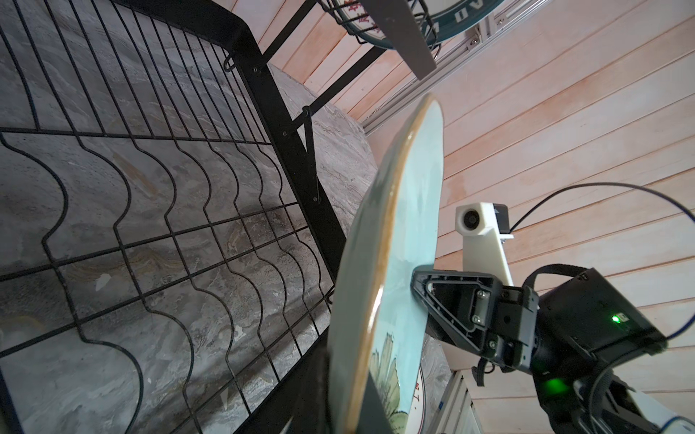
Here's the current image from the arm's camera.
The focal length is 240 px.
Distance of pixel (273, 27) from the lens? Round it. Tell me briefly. By my estimate, pixel (273, 27) is 18 in from the camera.
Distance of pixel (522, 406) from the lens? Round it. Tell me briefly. By my estimate, pixel (522, 406) is 23 in from the camera.
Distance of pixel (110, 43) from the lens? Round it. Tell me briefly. By my estimate, pixel (110, 43) is 10 in from the camera.
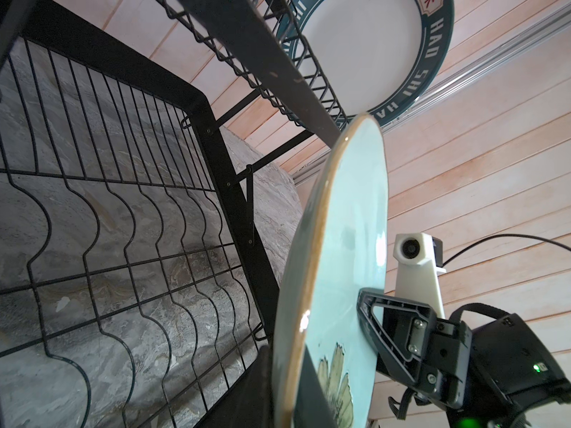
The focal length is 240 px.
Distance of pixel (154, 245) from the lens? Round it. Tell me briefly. By my estimate, pixel (154, 245) is 12 in from the camera.
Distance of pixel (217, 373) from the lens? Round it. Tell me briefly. By my estimate, pixel (217, 373) is 12 in from the camera.
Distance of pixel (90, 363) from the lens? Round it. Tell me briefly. By my estimate, pixel (90, 363) is 8 in from the camera.
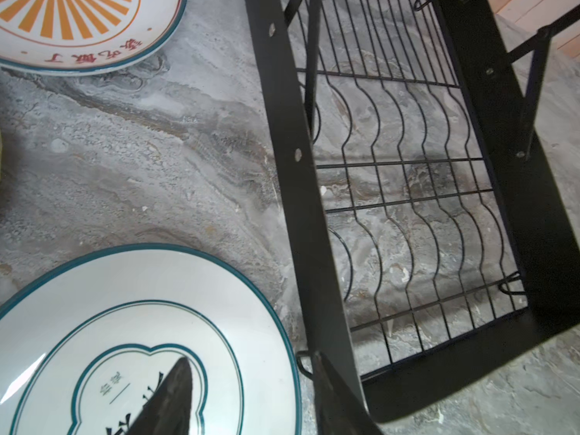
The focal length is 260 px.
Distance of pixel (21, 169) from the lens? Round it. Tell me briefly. By my estimate, pixel (21, 169) is 6 in from the camera.
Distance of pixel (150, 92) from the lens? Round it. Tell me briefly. By my estimate, pixel (150, 92) is 8 in from the camera.
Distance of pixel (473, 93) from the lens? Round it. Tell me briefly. By my estimate, pixel (473, 93) is 14 in from the camera.
